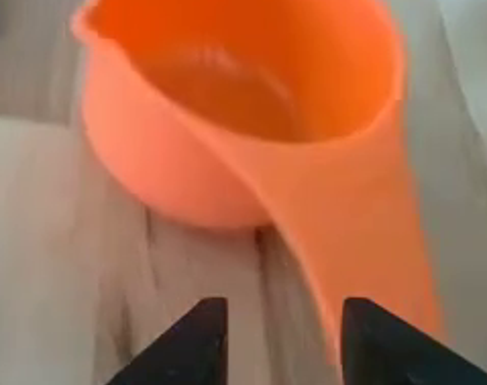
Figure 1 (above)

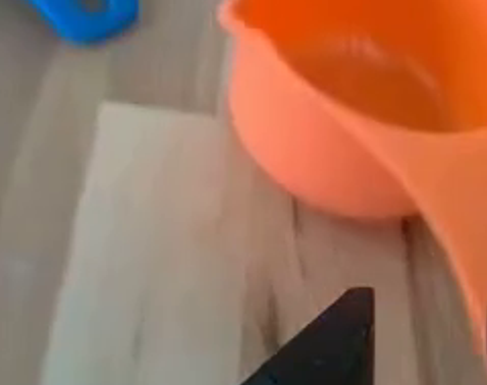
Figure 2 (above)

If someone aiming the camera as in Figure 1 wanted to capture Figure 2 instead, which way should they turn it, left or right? left
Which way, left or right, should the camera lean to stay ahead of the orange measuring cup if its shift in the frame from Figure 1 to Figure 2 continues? right
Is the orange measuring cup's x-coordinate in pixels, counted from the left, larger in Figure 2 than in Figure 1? yes
